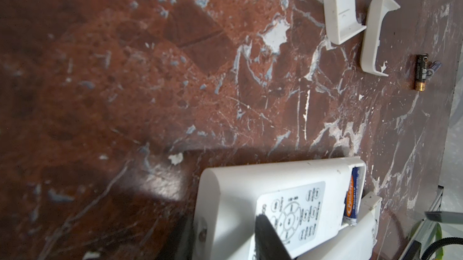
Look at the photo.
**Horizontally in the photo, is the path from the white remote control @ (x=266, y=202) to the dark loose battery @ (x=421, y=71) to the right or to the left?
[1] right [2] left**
[1]

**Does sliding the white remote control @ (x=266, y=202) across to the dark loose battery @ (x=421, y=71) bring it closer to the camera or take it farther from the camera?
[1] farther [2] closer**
[1]

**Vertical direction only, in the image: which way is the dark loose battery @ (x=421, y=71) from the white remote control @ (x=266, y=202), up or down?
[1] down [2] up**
[2]

